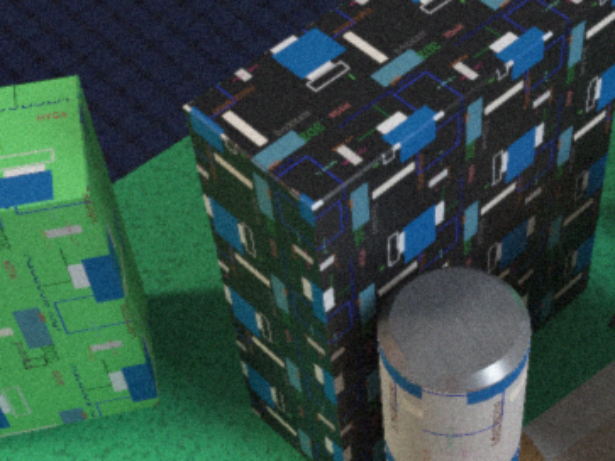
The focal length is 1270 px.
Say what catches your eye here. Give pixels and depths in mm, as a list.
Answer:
- can (453,404): 425 mm

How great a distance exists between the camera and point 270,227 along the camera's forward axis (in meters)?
0.428

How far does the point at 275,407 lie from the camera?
543mm

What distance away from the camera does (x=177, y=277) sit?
625 mm

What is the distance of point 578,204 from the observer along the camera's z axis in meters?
0.534

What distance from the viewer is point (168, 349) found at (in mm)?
598

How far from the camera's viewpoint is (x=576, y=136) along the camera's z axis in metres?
0.495

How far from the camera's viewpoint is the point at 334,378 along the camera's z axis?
18.39 inches
